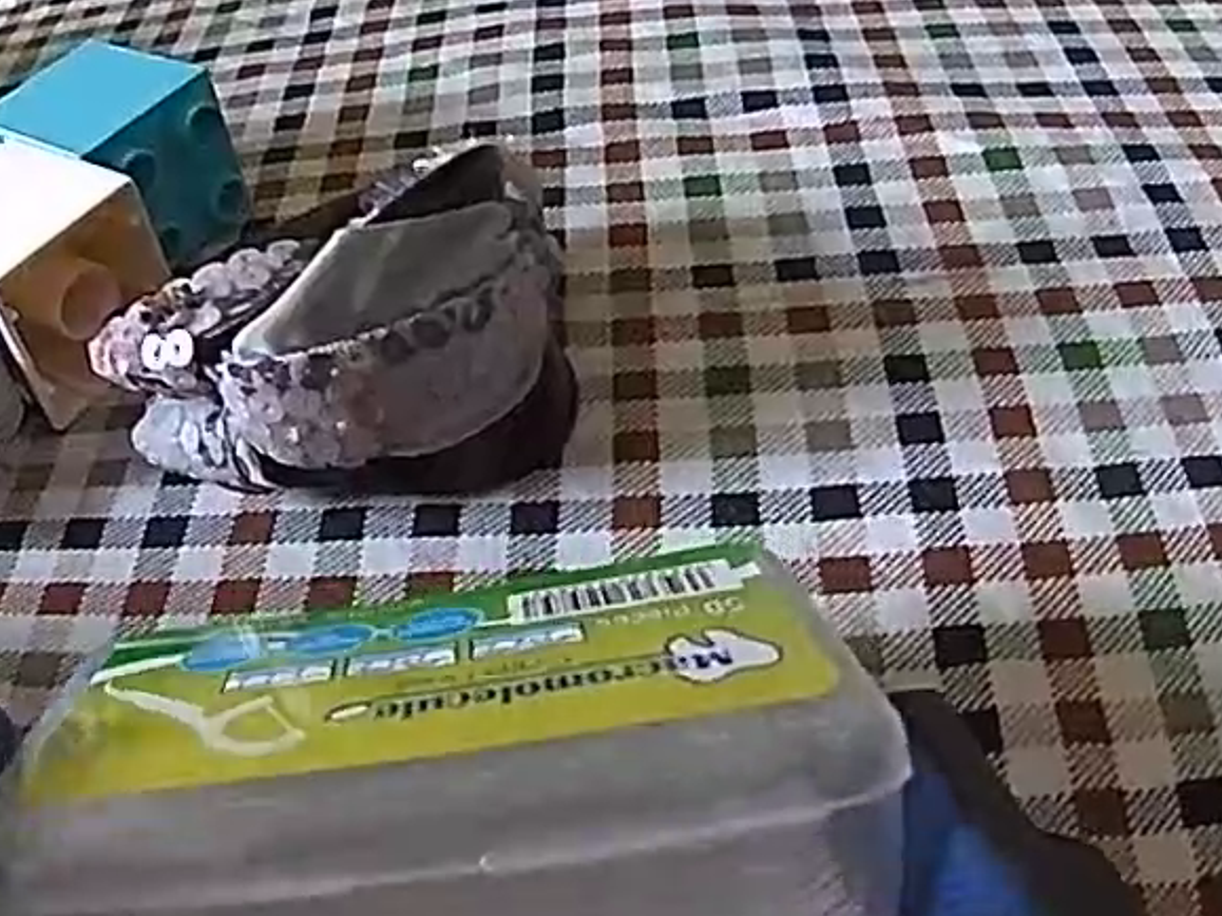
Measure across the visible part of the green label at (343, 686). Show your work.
True size ≈ 7.0 cm
Edge pixels: (45, 731), (811, 616)
Apparent size = sqrt((811 - 45)^2 + (731 - 616)^2) = 775 px
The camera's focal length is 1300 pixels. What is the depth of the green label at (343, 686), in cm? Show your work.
Depth = focal length * true size / apparent size = 1300 * 7.0 / 775 = 11.7 cm
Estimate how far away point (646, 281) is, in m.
0.21
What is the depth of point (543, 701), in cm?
10.4
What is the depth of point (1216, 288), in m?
0.18
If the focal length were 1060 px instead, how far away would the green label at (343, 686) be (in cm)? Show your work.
Depth = focal length * true size / apparent size = 1060 * 7.0 / 775 = 9.6 cm
